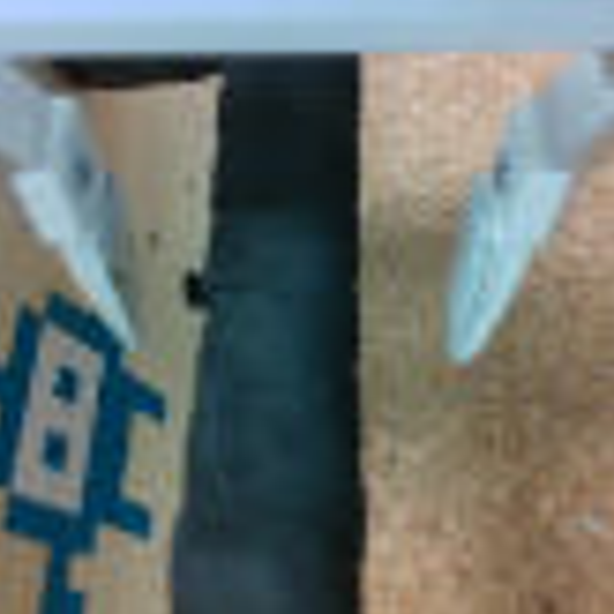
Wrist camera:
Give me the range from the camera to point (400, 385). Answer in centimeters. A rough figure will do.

About 27 centimeters from the camera.

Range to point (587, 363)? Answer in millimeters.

Its depth is about 251 millimeters.

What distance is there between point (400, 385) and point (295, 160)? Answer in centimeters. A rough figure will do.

That's roughly 13 centimeters.

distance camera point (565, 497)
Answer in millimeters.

Roughly 237 millimeters from the viewpoint.

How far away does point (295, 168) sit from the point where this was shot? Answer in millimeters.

It's 153 millimeters away.

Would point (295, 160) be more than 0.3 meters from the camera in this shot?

no

